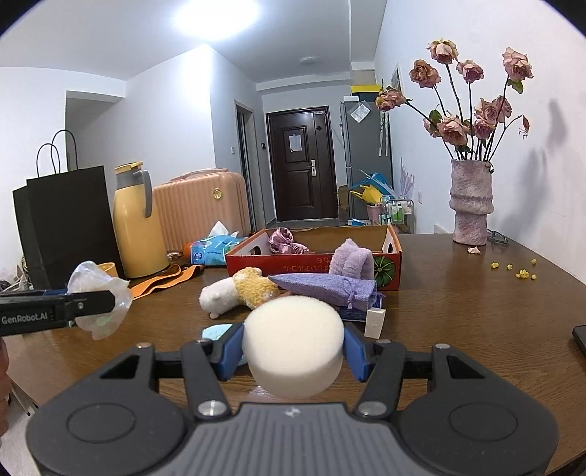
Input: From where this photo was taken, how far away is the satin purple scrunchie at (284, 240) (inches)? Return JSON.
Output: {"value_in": 26.5}
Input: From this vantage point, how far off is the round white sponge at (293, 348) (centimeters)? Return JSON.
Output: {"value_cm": 11.7}
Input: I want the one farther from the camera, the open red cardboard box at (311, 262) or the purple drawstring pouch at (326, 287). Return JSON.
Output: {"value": "open red cardboard box"}
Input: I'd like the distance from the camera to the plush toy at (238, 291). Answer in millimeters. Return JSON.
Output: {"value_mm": 442}
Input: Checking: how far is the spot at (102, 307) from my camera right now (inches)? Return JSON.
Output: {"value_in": 6.9}
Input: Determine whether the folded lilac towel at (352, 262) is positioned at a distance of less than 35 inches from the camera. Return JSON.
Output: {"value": true}
